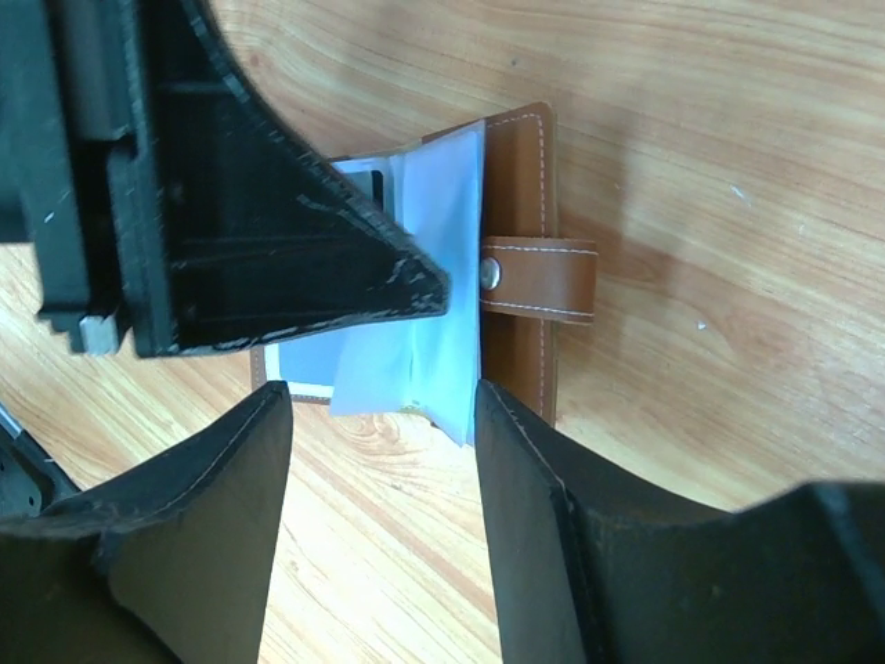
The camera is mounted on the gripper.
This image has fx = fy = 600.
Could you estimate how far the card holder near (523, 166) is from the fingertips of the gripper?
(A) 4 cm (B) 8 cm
B

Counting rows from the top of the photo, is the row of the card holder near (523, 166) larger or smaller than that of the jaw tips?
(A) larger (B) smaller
B

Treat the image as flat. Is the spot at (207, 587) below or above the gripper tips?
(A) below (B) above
A

